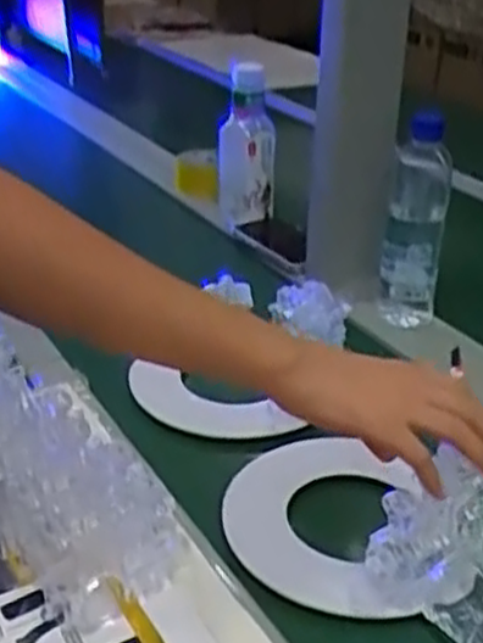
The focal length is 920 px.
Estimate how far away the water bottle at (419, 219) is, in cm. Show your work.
Edge pixels: (434, 109), (401, 328)
Physical size ≈ 22.2 cm
Apparent size = √((434 - 401)² + (328 - 109)²) = 221 px
Depth = focal length · physical size / apparent size = 920 · 22.2 / 221 = 92.4 cm
